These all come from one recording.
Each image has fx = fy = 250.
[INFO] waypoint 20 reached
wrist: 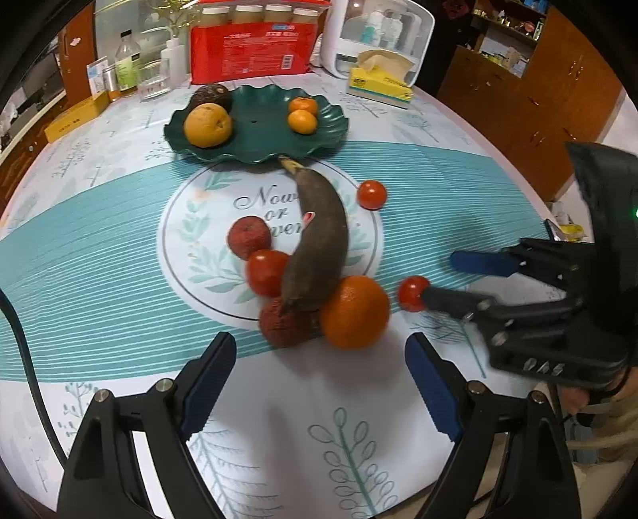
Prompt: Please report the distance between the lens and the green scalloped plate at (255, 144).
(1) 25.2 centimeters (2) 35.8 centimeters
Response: (1)

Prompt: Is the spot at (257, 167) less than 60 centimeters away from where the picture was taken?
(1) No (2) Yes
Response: (2)

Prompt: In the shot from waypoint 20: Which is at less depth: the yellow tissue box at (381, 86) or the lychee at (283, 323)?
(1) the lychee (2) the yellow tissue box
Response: (1)

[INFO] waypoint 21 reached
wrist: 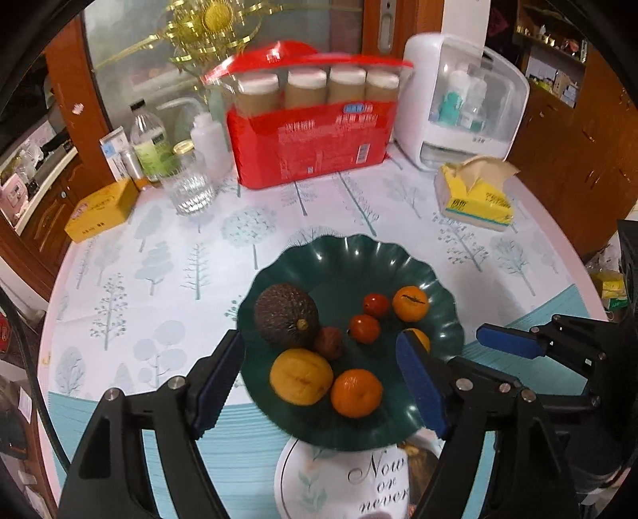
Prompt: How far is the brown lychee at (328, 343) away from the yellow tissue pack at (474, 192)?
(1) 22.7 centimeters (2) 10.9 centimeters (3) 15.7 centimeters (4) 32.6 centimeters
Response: (4)

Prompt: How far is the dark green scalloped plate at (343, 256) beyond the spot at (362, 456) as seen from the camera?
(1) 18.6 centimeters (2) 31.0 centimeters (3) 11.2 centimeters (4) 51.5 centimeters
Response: (3)

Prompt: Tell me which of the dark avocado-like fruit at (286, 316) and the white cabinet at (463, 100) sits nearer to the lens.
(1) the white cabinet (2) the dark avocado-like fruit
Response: (2)

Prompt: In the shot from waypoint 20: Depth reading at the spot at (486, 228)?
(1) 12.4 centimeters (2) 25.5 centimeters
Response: (2)

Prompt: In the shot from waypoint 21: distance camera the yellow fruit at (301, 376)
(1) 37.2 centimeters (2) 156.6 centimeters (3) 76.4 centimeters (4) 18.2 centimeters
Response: (4)

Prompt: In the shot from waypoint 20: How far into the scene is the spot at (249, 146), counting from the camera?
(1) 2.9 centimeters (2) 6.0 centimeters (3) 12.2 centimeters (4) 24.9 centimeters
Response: (4)

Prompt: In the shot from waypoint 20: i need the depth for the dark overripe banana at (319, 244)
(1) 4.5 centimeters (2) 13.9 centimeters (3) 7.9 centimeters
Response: (2)

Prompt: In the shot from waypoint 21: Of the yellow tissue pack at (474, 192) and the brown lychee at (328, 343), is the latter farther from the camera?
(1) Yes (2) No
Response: (2)

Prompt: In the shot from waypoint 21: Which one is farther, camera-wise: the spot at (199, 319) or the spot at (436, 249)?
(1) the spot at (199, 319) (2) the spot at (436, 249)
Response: (2)

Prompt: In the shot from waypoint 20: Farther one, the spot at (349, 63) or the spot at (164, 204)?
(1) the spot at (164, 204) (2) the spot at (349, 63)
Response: (2)

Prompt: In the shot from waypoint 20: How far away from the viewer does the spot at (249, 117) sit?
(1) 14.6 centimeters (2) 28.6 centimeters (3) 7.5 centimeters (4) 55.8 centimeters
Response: (2)

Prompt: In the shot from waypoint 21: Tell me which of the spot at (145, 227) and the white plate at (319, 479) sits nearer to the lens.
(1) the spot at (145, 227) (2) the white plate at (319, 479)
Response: (2)

